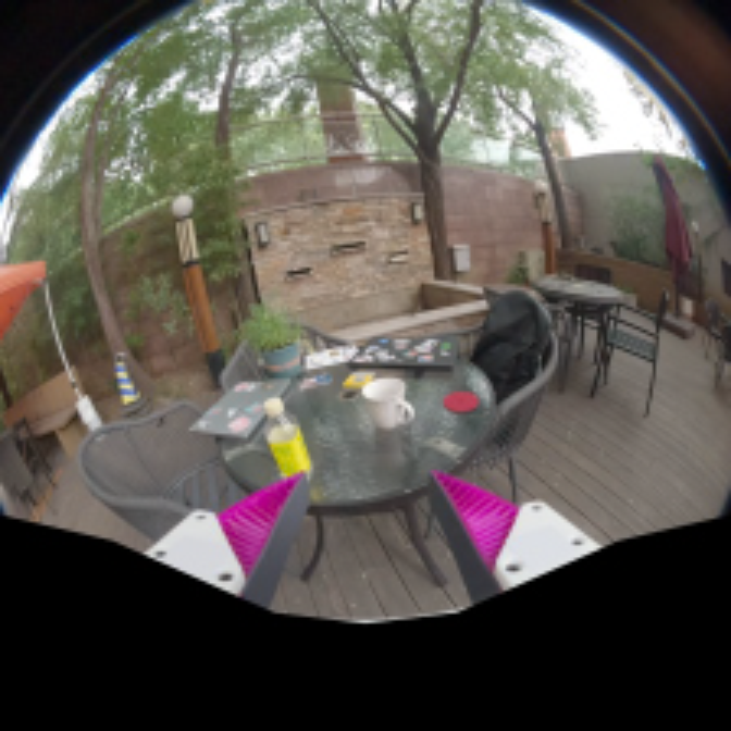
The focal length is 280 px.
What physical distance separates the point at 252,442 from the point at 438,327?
2.765 m

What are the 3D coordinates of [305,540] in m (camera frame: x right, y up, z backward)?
(-0.290, -0.821, -1.122)

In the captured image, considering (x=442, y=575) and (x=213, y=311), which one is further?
(x=213, y=311)

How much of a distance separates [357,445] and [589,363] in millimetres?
2773

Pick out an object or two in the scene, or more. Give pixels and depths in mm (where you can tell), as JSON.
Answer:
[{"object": "white cup", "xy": [386, 403], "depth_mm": 592}, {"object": "dark bag", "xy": [513, 347], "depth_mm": 909}, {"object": "stone fireplace", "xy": [341, 246], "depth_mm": 3671}, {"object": "round glass patio table", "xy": [376, 451]}, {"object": "yellow bottle", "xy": [288, 448], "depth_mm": 488}]

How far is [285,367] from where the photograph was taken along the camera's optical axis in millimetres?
970

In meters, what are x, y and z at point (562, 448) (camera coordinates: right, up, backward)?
(1.188, -0.515, -1.370)

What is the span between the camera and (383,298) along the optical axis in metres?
4.186

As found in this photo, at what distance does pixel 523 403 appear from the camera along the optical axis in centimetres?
75.7

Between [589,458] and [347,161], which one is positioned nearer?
[589,458]

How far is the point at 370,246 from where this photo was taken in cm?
383.4

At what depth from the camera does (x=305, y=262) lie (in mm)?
3579

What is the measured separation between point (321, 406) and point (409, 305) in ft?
12.528

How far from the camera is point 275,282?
3.518 meters

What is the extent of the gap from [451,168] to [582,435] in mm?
4429

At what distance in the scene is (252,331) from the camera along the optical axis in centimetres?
94.0

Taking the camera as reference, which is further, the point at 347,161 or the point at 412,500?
the point at 347,161

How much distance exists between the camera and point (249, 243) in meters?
3.178
